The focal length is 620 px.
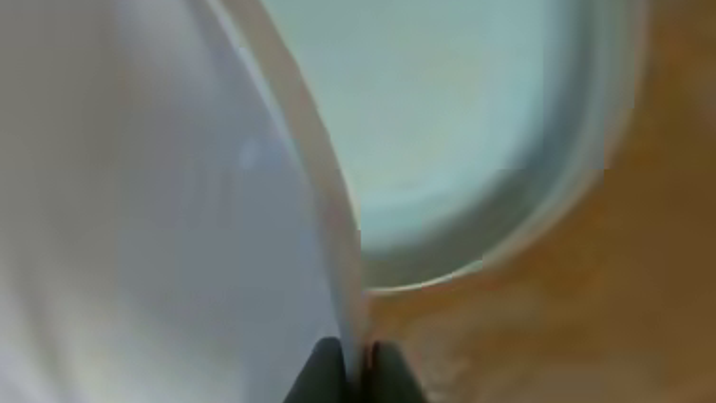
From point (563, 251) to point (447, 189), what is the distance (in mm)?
50

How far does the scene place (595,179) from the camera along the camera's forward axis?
0.723 feet

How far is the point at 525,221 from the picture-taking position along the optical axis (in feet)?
0.768

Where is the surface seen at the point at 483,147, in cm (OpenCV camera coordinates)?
(4.6, -2.0, 22.6)

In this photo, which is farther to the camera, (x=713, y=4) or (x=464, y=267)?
(x=464, y=267)

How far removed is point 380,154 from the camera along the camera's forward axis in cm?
23.7

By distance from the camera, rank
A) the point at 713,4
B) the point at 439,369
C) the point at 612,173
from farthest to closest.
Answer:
1. the point at 439,369
2. the point at 612,173
3. the point at 713,4

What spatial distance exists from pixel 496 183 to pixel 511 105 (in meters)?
0.030

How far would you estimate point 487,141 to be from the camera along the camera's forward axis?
8.82 inches

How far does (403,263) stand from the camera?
25.3cm

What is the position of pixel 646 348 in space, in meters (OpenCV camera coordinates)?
(0.112, 0.057, 0.246)

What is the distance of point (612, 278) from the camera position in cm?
23.6

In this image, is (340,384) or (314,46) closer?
(340,384)

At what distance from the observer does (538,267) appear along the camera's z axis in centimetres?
24.2

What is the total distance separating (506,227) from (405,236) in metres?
0.039

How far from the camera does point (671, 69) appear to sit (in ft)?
0.648

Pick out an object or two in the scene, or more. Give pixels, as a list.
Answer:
- tilted plate [40, 147]

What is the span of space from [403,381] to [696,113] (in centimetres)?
17.0
